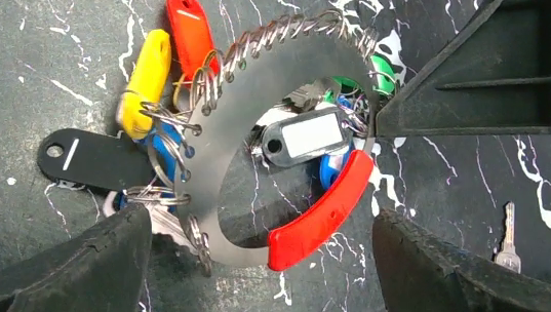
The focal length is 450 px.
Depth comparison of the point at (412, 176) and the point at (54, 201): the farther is the point at (412, 176).
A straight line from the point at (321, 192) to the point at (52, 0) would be 0.147 m long.
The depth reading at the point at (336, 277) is 0.223 m.
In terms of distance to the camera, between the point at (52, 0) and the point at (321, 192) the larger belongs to the point at (321, 192).
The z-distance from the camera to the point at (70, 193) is 0.171 m.
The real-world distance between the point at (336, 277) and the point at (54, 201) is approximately 0.135 m.
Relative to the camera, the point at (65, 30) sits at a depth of 0.178 m.
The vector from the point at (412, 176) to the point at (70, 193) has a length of 0.180 m.
